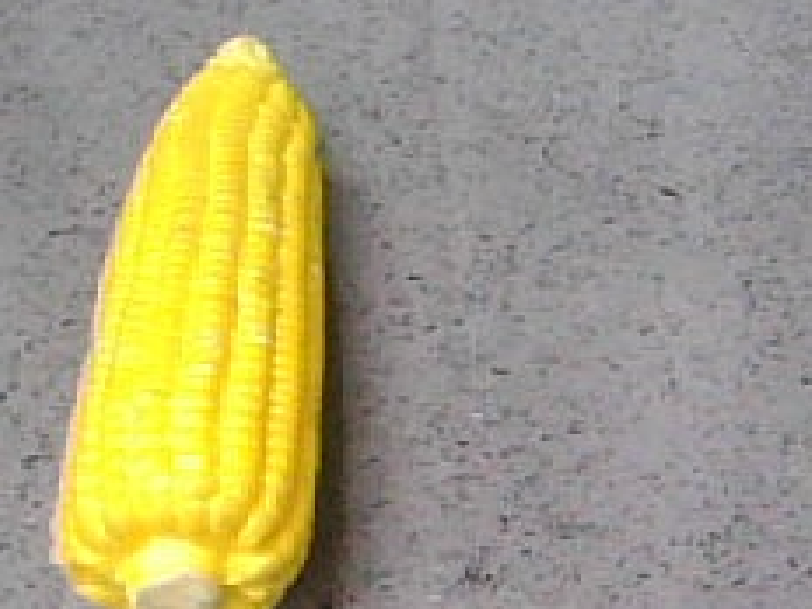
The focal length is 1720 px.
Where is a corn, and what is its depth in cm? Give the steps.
Location: (208, 344)
Edge pixels: (96, 328), (328, 361)
Size in the image = √((328 - 96)² + (361 - 328)²) = 234 px
Real size ≈ 4.7 cm
Depth = focal length × real size / size in the image = 1720 × 4.7 / 234 = 34.5 cm
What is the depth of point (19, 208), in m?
0.44
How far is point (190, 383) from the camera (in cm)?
32.6
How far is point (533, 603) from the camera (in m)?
0.35
